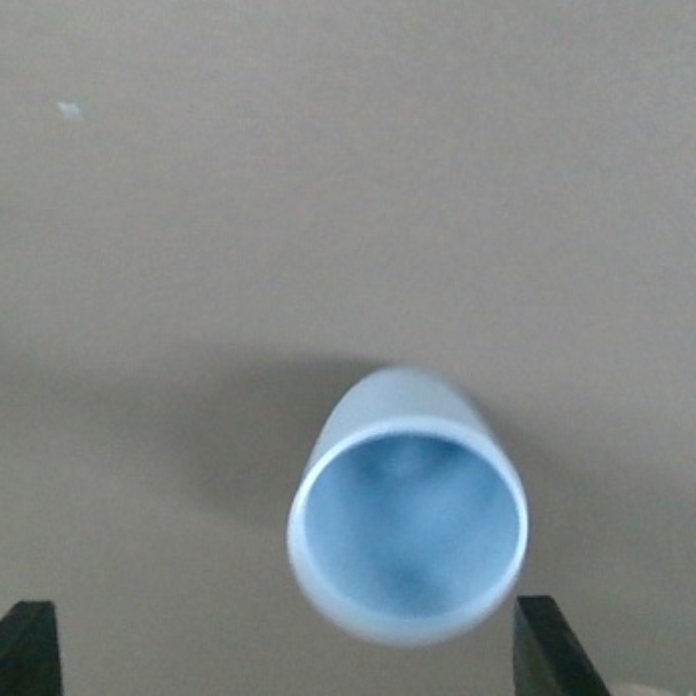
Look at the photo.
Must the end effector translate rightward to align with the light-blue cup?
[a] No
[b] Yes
b
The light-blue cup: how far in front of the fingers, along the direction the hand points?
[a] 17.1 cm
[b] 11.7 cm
a
